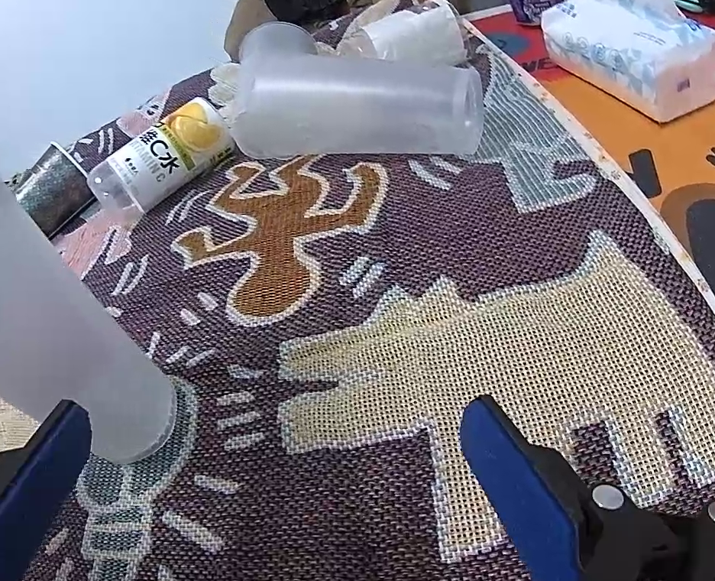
> Report the depth value at the surface at [37, 185].
0.403 m
> The surface at [331, 1] and the surface at [608, 413]: which is further from the camera?
The surface at [331, 1]
> From where this photo was taken, how far away is the surface at [393, 440]?
0.181 m
> what is distance between the surface at [353, 539] and the surface at [331, 1]
1.015 m
> Is it the case that the surface at [97, 32] is closer to the camera than the surface at [402, 545]?
No
> How far are the surface at [97, 32] and the surface at [608, 413] from each other?
2.008 m
